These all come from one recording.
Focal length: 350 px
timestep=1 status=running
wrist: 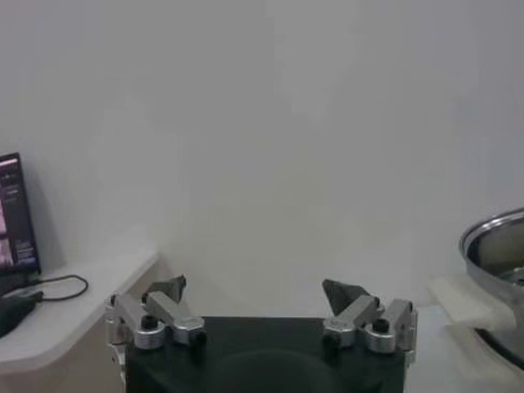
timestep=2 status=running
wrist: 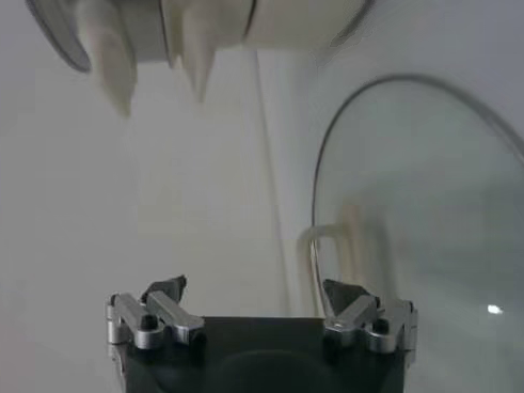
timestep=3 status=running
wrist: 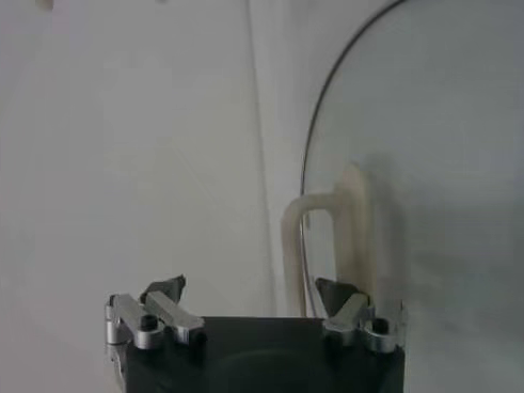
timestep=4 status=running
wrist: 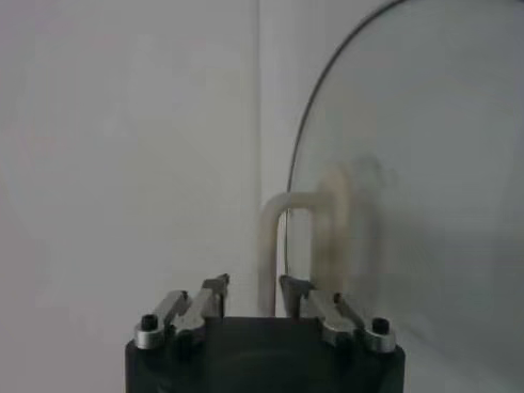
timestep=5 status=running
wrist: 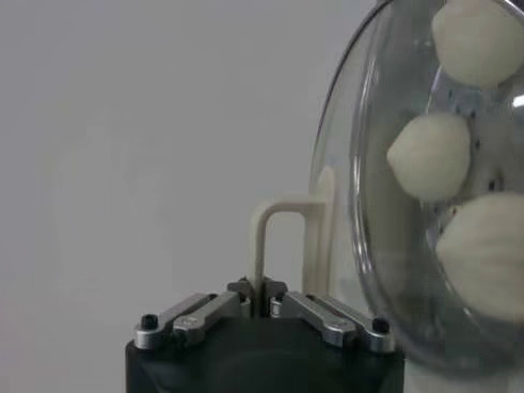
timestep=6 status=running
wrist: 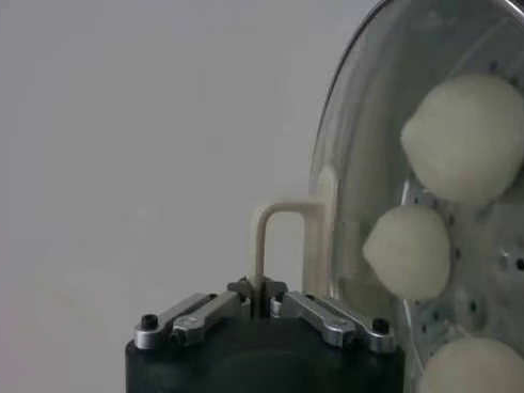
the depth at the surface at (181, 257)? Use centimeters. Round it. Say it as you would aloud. fifty-one centimetres
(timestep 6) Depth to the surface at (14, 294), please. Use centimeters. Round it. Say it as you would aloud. fifty centimetres
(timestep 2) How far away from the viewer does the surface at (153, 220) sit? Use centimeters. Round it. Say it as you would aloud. fifty-three centimetres
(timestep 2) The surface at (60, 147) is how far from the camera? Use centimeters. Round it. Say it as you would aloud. fifty-one centimetres
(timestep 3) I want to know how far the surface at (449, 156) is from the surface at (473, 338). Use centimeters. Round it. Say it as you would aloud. nine centimetres
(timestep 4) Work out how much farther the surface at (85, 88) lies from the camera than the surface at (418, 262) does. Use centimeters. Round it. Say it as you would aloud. twenty-three centimetres
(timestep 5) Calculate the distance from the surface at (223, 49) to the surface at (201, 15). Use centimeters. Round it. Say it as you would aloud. six centimetres
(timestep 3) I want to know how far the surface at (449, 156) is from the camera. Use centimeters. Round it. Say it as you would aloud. eighteen centimetres
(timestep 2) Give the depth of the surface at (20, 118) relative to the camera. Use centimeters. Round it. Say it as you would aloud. fifty centimetres
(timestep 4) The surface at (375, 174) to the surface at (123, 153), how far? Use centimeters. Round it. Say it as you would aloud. thirty-two centimetres
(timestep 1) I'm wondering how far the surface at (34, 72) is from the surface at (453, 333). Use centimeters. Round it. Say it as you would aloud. eighty-three centimetres
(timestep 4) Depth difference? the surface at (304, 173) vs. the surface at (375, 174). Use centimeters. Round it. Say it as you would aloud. ten centimetres
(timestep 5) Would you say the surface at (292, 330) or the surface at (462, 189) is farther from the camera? the surface at (462, 189)
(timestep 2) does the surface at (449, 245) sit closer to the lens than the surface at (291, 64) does yes
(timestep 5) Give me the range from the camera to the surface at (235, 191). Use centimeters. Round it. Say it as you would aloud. fifty-four centimetres
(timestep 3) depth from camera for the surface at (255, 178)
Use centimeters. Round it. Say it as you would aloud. forty-eight centimetres
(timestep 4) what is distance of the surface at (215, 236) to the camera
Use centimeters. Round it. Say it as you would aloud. forty-six centimetres
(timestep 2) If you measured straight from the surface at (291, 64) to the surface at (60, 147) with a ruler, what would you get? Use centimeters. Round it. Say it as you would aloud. thirty-six centimetres
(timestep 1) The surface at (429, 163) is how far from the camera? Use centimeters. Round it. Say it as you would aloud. sixty-three centimetres
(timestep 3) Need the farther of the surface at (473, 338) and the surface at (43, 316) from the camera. the surface at (43, 316)
